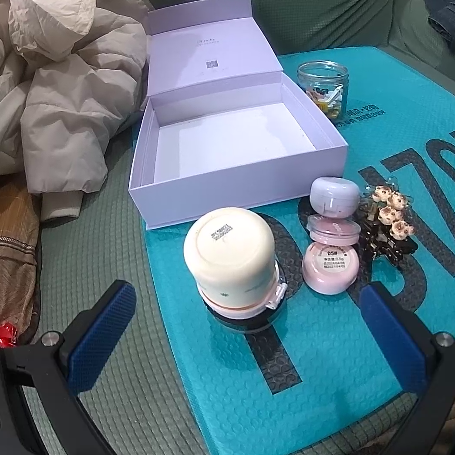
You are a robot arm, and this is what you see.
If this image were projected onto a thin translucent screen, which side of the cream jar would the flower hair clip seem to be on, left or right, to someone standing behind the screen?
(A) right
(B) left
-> (B)
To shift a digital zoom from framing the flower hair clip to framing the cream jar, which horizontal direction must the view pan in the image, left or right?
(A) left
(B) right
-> (A)
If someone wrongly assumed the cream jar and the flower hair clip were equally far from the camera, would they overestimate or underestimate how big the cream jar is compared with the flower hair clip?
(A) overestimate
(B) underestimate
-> (A)
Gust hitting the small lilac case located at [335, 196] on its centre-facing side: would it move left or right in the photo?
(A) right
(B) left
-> (A)
